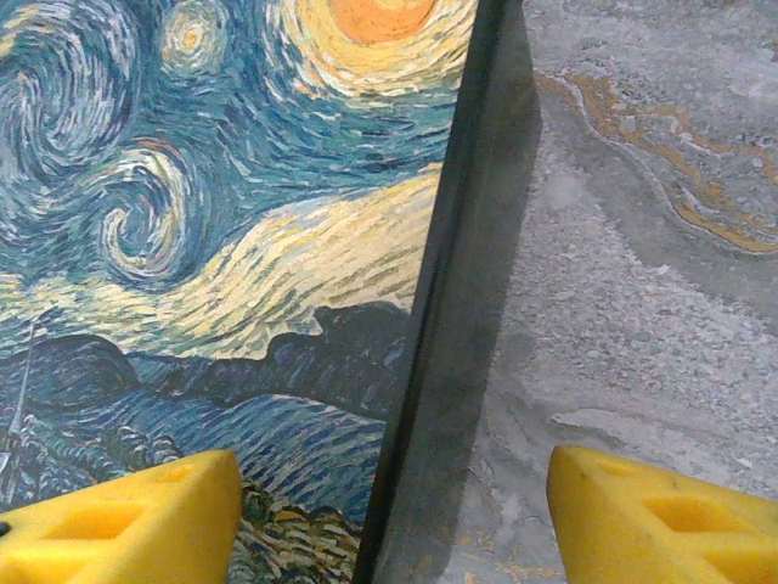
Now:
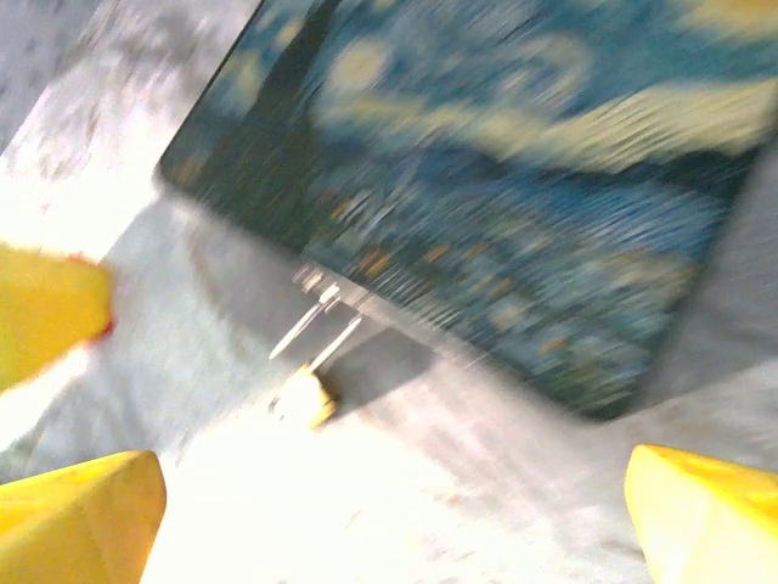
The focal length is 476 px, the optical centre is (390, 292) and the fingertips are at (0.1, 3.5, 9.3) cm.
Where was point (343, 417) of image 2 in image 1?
out of view
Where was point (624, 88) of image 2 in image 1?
[246, 210]
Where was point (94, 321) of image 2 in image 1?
out of view
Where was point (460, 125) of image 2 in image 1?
[68, 306]
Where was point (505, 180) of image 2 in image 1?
[128, 394]
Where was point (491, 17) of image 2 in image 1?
[80, 108]
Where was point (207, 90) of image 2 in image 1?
out of view
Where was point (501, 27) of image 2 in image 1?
[93, 123]
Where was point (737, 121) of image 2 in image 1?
[399, 244]
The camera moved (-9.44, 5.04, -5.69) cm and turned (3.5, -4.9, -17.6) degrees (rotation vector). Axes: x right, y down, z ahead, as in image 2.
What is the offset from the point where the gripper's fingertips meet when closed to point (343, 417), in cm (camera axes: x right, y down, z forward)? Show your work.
In image 1: out of view, so can't triangulate
Estimated depth: about 25.8 cm
Right of the camera = (x - centre x) * depth / focal length = (343 - 390) * 25.8 / 476 = -2.5 cm
Down from the camera = (y - centre y) * depth / focal length = (417 - 292) * 25.8 / 476 = 6.8 cm
Offset = (right, down, depth) - fingertips = (-2.5, 6.8, 25.8) - (0.1, 3.5, 9.3) = (-2.6, 3.3, 16.5) cm
Between the fingers? no
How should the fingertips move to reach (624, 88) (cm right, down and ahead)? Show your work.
In image 1: (246, 210)
Lens distortion: small
Without the rotation = (246, 210) rotated by (-3.5, 4.9, 17.6) degrees = (316, 208)
Parallax in x = 316 - 624 = -308 px
Pixels from centre = 316 - 390 = -74 px
Depth = (focal length * move right - pixels from centre * move ahead) / parallax = (476 * (-9.44) - (-74) * (-5.69)) / (-308) = (-4493.44 - 421.06) / (-308) = -4914.5 / (-308) = 16.0 cm
Right of the camera = (x - centre x) * depth / focal length = (624 - 390) * 16.0 / 476 = 7.9 cm
Down from the camera = (y - centre y) * depth / focal length = (88 - 292) * 16.0 / 476 = -6.9 cm
Offset = (right, down, depth) - fingertips = (7.9, -6.9, 16.0) - (0.1, 3.5, 9.3) = (7.8, -10.4, 6.7) cm
Between the fingers? no
